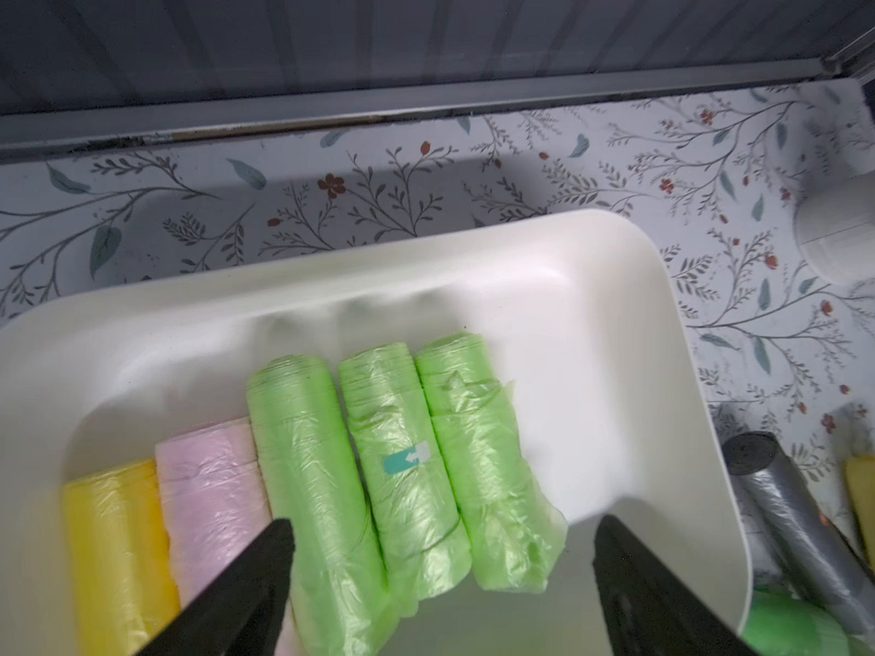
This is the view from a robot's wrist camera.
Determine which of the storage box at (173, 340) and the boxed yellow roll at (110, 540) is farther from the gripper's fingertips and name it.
the storage box
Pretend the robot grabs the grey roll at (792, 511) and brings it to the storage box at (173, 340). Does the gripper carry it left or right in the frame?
left
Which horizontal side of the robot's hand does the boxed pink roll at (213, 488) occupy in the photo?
left
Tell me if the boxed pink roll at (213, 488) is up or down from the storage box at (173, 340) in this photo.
down
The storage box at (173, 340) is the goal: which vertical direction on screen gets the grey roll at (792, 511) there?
up
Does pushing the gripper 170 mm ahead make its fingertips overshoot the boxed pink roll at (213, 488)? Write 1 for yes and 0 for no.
1
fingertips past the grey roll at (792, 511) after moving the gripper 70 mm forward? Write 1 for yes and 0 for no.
0
